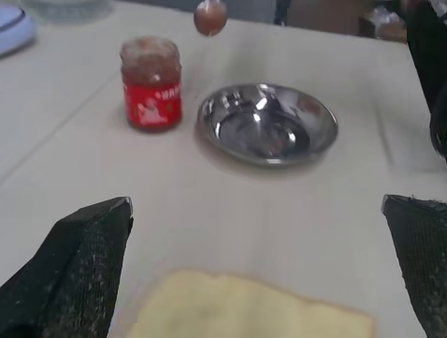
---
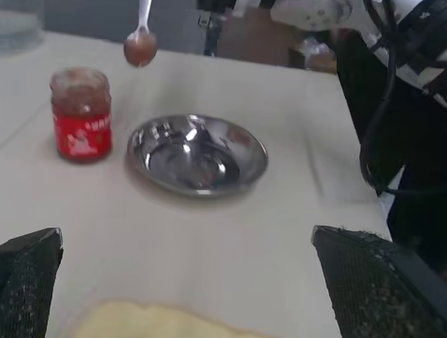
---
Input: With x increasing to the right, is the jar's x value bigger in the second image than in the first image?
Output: no
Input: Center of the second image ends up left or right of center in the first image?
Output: right
